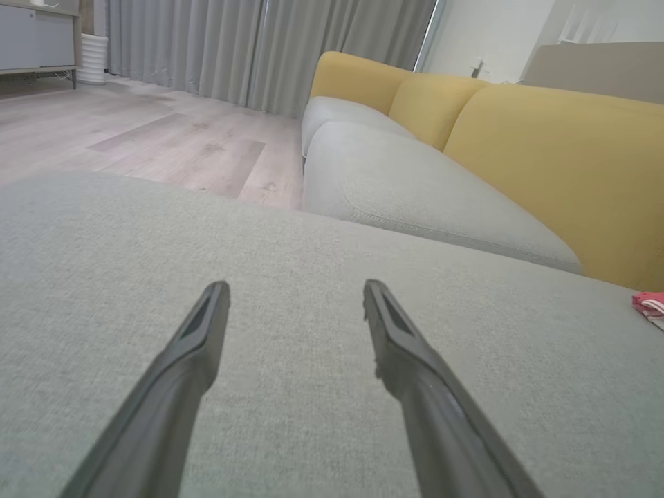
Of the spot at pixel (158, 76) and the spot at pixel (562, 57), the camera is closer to the spot at pixel (562, 57).
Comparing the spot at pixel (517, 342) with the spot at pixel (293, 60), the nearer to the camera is the spot at pixel (517, 342).
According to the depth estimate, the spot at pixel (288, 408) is 19 cm from the camera.
